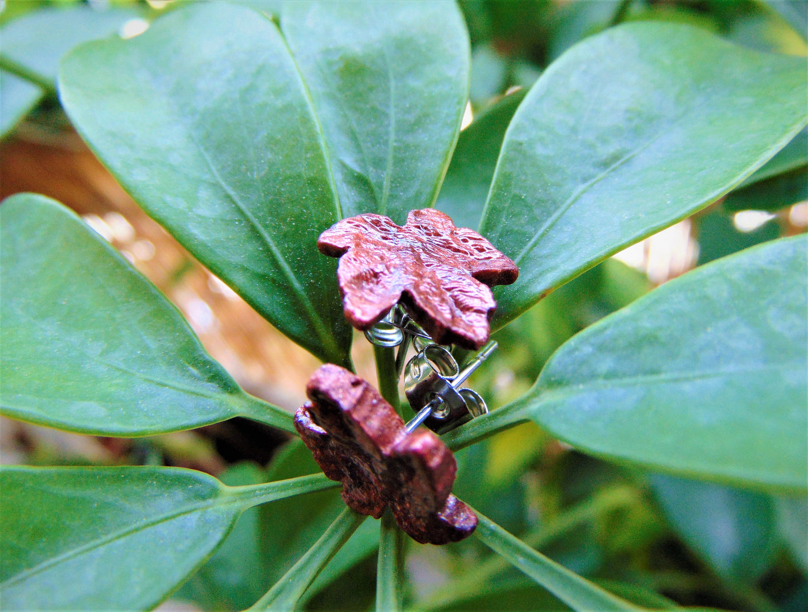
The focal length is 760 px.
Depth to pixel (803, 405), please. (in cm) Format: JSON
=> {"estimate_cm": 3.8}
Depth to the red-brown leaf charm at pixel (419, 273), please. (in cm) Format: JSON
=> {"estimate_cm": 4.4}
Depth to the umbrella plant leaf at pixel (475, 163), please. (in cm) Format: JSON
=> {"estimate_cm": 6.7}
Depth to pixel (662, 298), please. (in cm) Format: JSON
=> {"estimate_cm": 4.3}
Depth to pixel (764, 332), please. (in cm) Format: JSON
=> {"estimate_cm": 4.1}
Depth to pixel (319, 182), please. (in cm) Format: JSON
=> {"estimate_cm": 5.1}
